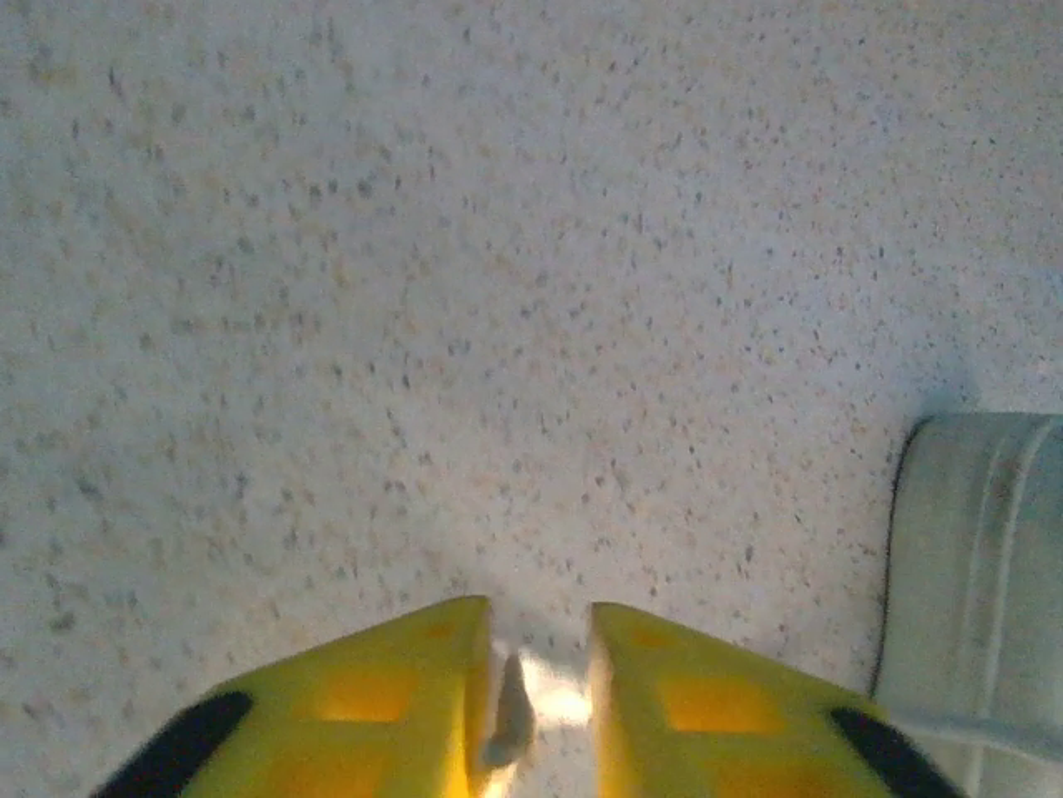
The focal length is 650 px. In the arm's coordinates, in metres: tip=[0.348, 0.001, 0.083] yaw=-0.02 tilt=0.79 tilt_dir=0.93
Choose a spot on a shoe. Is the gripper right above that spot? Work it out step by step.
Shoe: at (980, 615)
Spot straight below the gripper: (388, 577)
Error right in the picture ~ 0.188 m
Error up in the picture ~ -0.020 m
Picture right, in the arm's axes = (cos(yaw), sin(yaw)) = (cos(-0.02), sin(-0.02)) = (1.000, -0.020)
Picture up, in the arm's axes = (-sin(yaw), cos(yaw)) = (0.020, 1.000)
Move = error right * picture right + error up * picture up = 0.188 * (1.000, -0.020) + (-0.020) * (0.020, 1.000) = (0.188, -0.024) m
Goal = tip + move = (0.348, 0.001) + (0.188, -0.024) = (0.536, -0.023) m
Distance to move = sqrt(0.188**2 + (-0.024)**2) = 0.190 m
Lined up (within 0.02 m)? 0.190 >= 0.02, so no
